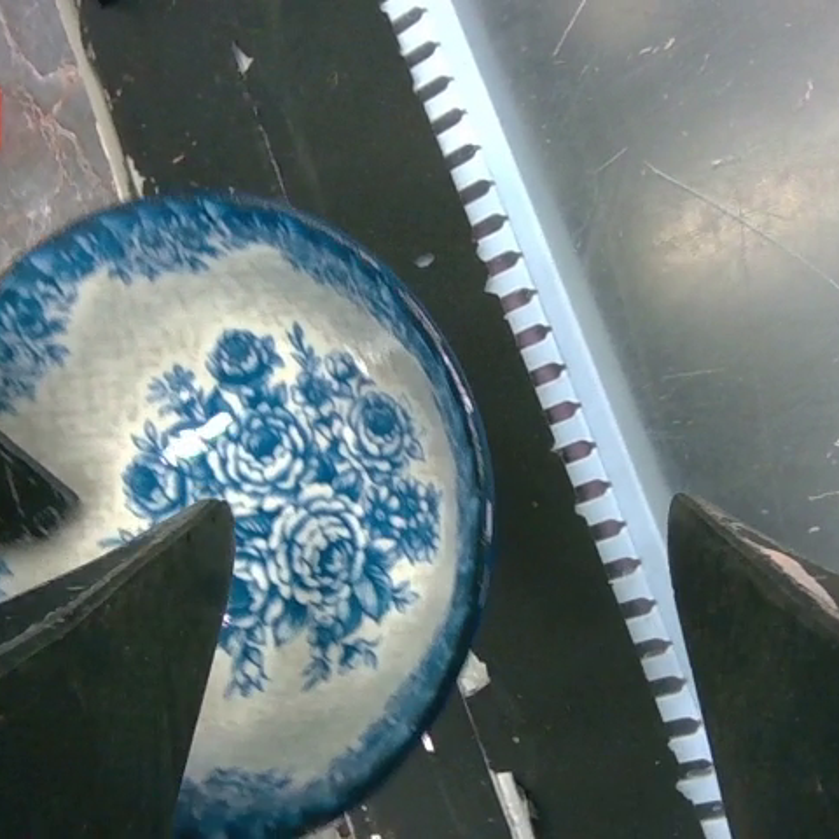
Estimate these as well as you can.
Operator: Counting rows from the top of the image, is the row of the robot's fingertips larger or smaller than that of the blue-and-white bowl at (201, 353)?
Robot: larger
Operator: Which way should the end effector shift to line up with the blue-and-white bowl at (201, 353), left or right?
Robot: left
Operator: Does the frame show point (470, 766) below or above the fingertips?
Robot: below
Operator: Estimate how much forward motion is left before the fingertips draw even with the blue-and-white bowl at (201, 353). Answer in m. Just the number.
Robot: 0.042
